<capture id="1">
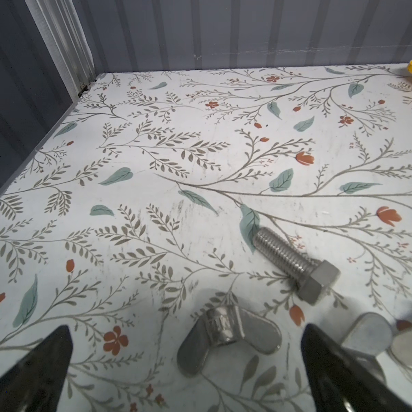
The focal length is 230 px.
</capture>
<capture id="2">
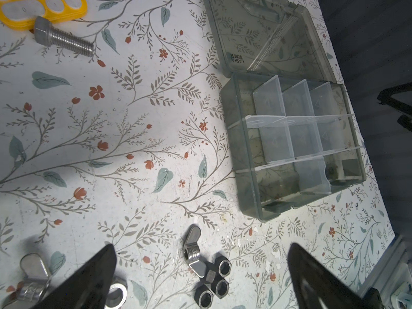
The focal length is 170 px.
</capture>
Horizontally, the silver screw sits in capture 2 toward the left.
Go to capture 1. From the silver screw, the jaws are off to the left as seen in the photo.
